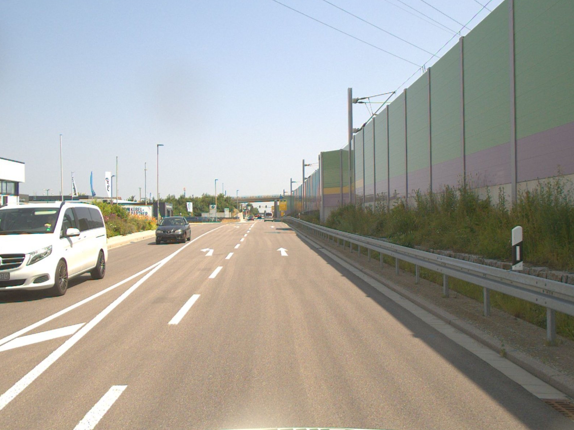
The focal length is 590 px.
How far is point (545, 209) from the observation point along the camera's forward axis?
1066cm

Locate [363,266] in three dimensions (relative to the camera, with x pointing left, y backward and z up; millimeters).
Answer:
(-2215, -17074, -1432)

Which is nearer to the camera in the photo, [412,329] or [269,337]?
[269,337]

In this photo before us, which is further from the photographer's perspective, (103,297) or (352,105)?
(352,105)

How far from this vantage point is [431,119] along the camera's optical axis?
22.2 metres

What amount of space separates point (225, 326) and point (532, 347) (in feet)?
12.9

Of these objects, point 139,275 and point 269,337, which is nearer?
point 269,337

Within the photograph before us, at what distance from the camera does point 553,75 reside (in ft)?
42.0

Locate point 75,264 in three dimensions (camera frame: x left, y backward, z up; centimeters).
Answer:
(458, -1262, -102)

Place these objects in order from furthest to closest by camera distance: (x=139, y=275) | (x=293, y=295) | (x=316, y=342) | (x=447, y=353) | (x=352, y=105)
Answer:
(x=352, y=105), (x=139, y=275), (x=293, y=295), (x=316, y=342), (x=447, y=353)

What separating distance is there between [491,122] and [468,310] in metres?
8.61

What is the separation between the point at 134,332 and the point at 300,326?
227 centimetres

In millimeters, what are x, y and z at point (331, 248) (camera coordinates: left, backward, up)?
(-1890, -25277, -1393)

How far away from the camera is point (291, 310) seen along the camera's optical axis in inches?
375

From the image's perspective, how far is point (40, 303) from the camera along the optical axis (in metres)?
10.9

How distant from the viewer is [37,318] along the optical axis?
29.8 ft

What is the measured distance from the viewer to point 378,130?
32.3 metres

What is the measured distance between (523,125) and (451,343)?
28.8 ft

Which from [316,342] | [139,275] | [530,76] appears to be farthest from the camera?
[139,275]

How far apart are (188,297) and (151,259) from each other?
35.6 feet

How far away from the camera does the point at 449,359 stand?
20.9 feet

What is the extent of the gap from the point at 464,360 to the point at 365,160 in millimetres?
30632

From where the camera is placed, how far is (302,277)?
14.5 metres
